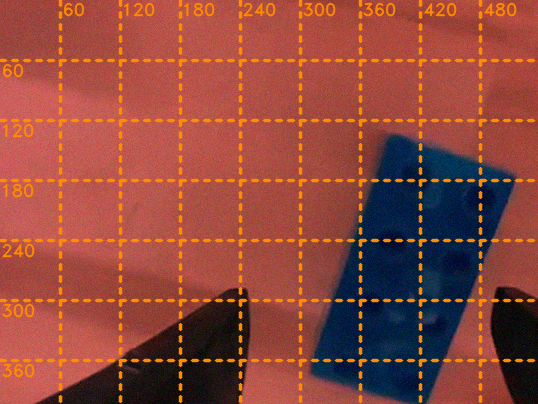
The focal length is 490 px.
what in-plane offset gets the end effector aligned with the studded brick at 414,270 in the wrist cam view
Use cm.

Right by 0.8 cm, up by 0.6 cm.

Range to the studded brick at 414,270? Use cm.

Approximately 11.7 cm.

